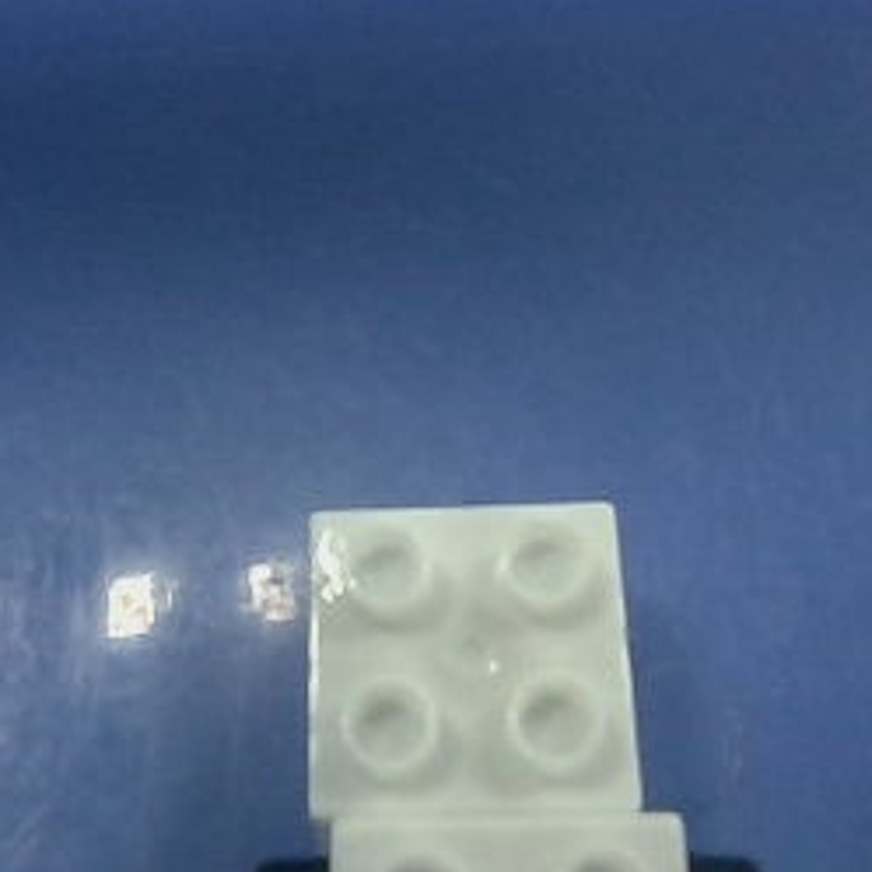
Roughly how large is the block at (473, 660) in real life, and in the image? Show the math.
Physical size: about 3.1 cm
Endpoints: (313, 664), (625, 657)
Size in the image = sqrt((625 - 313)^2 + (664 - 657)^2) = 312 px
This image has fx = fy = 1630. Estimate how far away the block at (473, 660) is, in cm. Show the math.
Depth = focal length * physical size / size in the image = 1630 * 3.1 / 312 = 16.2 cm
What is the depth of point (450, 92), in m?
0.220
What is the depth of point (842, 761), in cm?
17.7
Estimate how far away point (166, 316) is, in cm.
20.5
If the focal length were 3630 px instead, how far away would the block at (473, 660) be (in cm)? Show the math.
Depth = focal length * physical size / size in the image = 3630 * 3.1 / 312 = 36.1 cm
